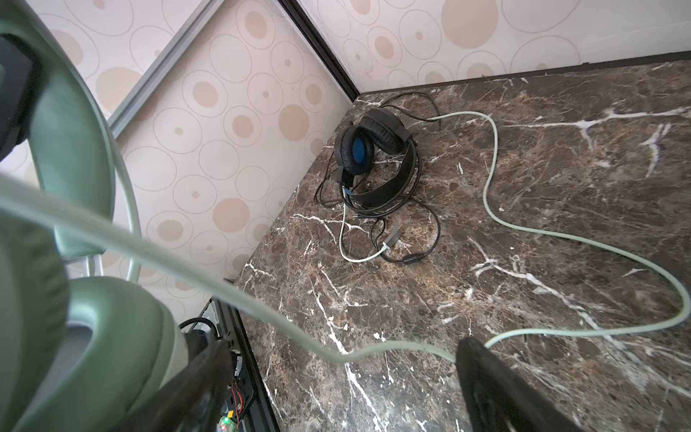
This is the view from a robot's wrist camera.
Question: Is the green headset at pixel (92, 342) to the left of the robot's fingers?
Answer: Yep.

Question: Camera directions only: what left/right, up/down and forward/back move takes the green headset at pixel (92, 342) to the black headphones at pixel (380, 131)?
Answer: 16.5cm right / 19.8cm up / 38.7cm forward.

